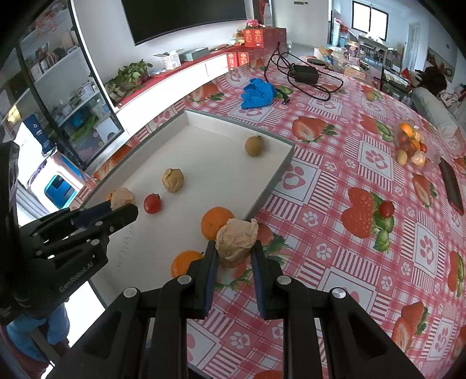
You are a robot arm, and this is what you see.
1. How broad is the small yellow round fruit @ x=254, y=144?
2.7 cm.
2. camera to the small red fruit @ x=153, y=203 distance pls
20.1 cm.
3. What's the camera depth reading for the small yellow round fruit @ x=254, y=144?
23.5 cm.
